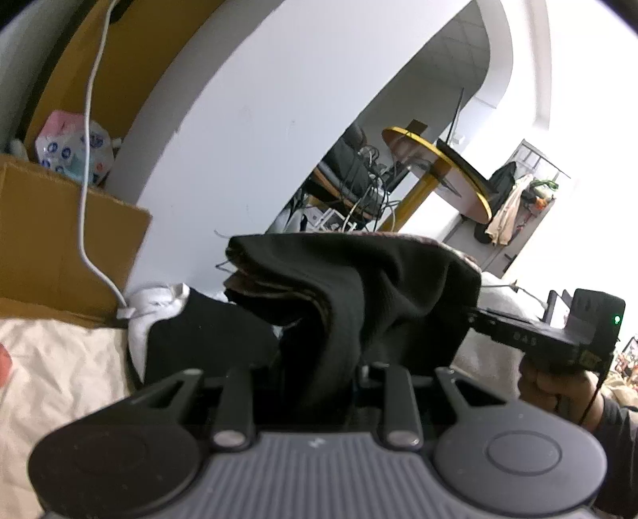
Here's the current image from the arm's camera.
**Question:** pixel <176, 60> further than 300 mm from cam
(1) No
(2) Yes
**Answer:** 2

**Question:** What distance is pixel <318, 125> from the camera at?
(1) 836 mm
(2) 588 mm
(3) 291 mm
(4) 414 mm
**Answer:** 4

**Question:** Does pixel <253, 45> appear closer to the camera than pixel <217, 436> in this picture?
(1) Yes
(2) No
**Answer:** 2

